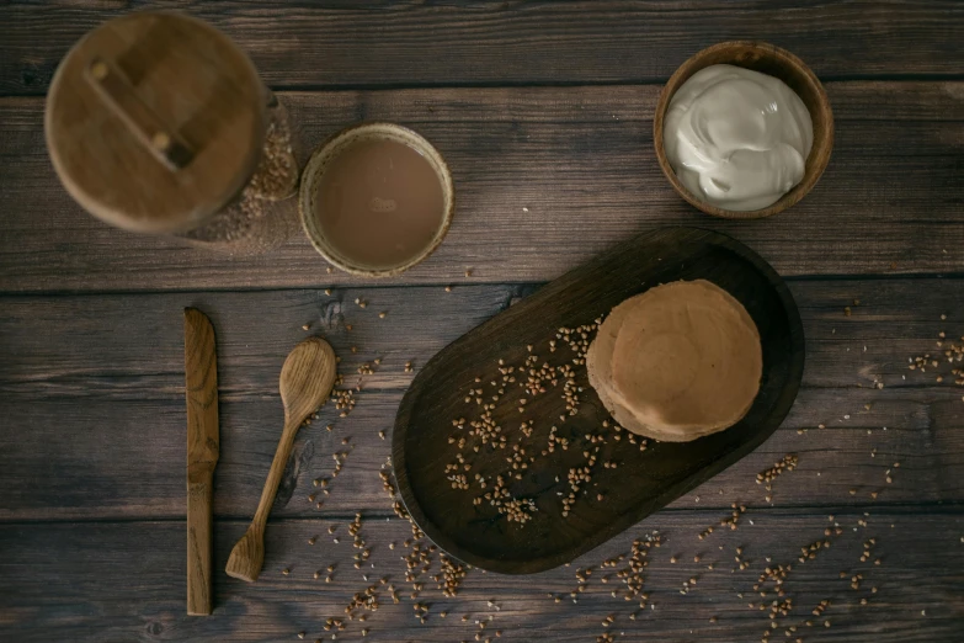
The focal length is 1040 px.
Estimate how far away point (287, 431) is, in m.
0.687
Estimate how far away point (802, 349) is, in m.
0.674
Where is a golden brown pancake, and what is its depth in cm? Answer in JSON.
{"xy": [677, 361], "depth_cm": 63.1}
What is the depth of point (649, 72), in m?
0.689
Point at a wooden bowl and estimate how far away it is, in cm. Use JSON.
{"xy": [772, 68], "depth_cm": 65.3}
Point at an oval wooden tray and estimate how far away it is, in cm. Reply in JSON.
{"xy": [550, 472], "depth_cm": 68.3}
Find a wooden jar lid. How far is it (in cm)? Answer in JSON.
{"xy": [155, 121], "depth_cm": 52.5}
